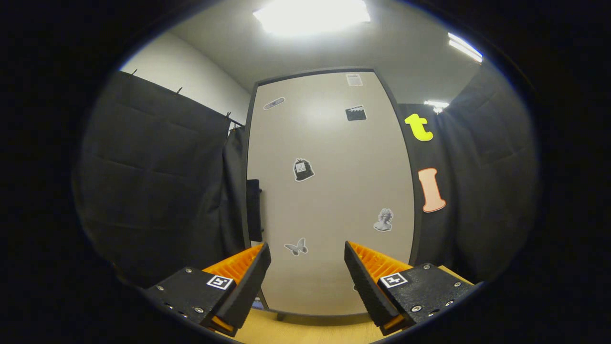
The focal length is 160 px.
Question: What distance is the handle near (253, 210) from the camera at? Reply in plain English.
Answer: Roughly 29.5 cm.

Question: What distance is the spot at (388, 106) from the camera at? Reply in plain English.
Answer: 29.7 cm, roughly.

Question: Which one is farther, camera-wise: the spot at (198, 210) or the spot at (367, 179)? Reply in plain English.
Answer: Looks like the spot at (198, 210).

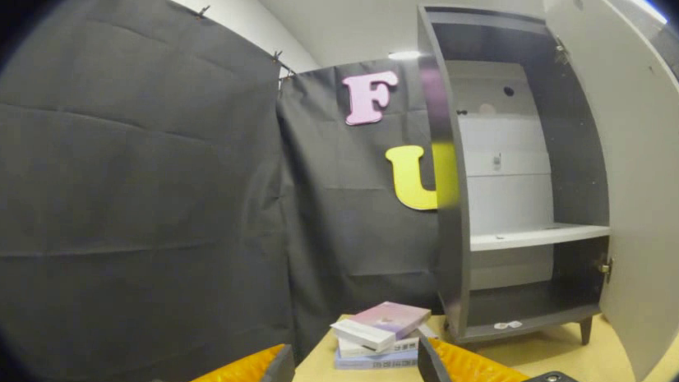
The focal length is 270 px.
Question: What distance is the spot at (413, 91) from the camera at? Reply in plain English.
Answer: Roughly 114.5 cm.

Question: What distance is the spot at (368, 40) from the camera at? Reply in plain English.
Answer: 256.4 cm, roughly.

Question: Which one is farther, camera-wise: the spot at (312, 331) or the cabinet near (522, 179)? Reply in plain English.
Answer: Looks like the spot at (312, 331).

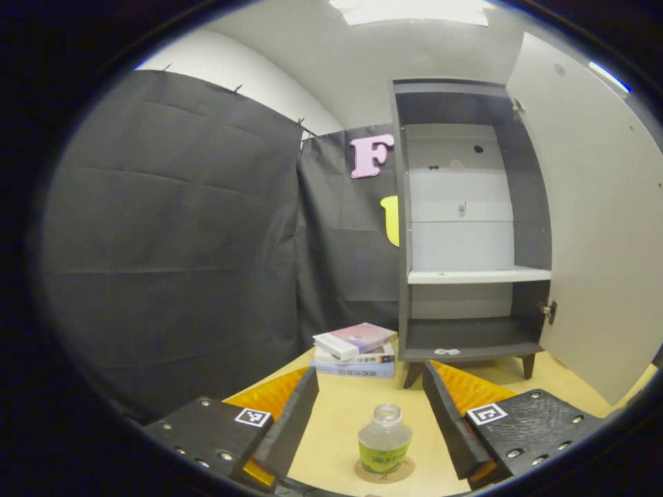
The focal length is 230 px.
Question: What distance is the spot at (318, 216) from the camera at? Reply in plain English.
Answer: Roughly 115.2 cm.

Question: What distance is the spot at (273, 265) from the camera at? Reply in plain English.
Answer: 105.5 cm, roughly.

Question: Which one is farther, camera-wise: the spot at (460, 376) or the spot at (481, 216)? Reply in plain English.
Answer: Looks like the spot at (481, 216).

